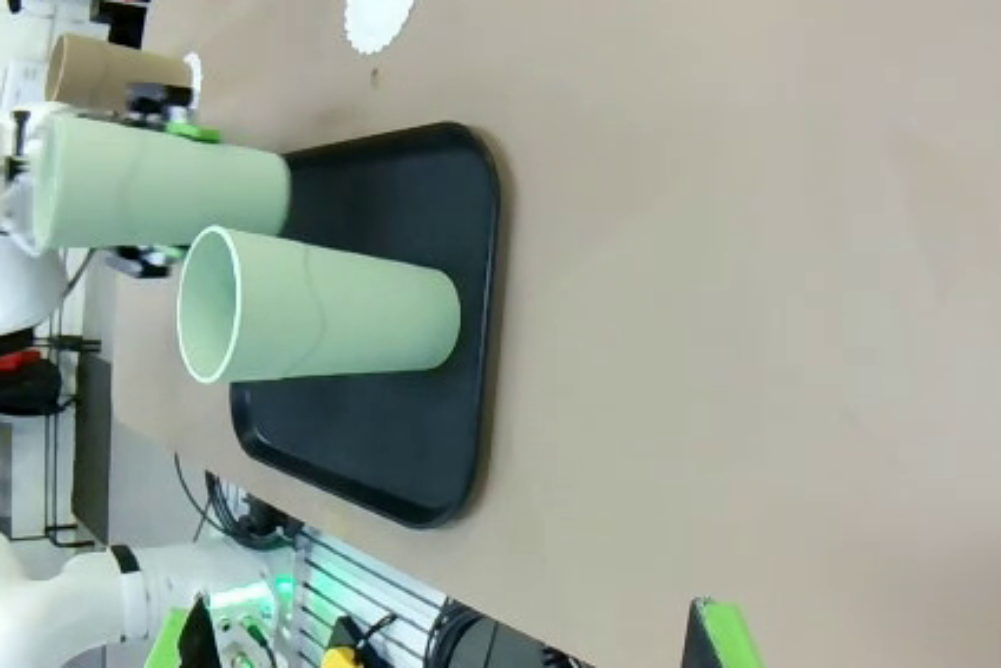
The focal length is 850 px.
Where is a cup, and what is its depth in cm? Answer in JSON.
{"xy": [272, 308], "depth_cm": 44.2}
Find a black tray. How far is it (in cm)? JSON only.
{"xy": [388, 442], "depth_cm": 59.9}
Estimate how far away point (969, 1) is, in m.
0.280
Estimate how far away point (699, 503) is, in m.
0.398
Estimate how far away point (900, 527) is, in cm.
31.7
